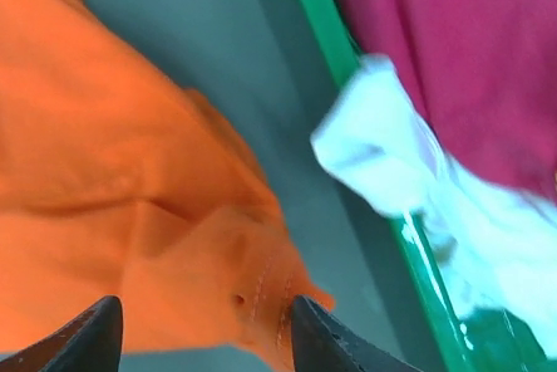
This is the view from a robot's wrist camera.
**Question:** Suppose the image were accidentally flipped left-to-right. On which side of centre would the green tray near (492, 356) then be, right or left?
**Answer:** left

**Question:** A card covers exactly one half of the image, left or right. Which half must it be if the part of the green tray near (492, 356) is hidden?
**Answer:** right

